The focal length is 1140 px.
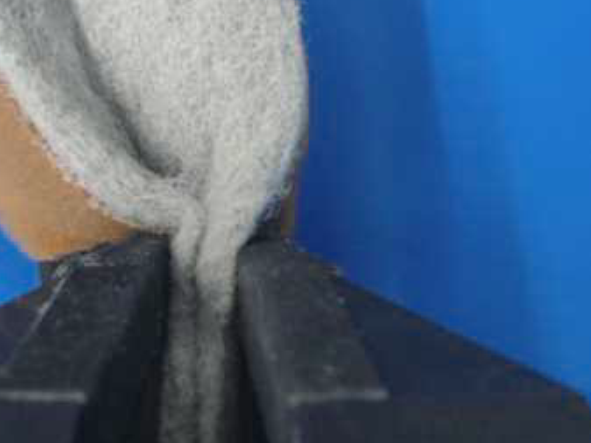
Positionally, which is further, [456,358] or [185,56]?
[185,56]

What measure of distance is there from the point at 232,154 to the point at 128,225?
1.7 cm

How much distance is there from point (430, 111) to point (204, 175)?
4.9 cm

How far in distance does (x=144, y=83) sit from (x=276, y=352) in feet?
0.235

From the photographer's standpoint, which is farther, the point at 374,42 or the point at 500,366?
the point at 374,42

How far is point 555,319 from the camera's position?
183 mm

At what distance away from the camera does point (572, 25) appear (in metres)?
0.193

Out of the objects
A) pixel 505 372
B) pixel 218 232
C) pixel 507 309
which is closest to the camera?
pixel 505 372

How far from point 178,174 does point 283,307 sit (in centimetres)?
5.4

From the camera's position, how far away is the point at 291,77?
15.4cm

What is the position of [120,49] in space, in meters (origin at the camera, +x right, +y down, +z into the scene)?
(-0.024, -0.024, 0.157)

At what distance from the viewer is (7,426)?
7.6 cm

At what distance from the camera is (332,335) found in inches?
3.85

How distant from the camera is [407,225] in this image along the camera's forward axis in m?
0.184

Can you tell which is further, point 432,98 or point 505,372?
point 432,98

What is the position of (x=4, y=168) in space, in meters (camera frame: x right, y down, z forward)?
(-0.041, -0.007, 0.157)

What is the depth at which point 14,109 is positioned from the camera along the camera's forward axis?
0.150m

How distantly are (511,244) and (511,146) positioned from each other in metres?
0.016

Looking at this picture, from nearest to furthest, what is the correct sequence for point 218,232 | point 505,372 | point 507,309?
1. point 505,372
2. point 218,232
3. point 507,309

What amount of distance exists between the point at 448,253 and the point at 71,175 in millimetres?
64

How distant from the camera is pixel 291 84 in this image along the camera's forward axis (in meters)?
0.154

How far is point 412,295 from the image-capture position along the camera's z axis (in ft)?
0.596

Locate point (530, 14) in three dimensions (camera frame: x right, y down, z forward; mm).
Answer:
(39, -35, 193)
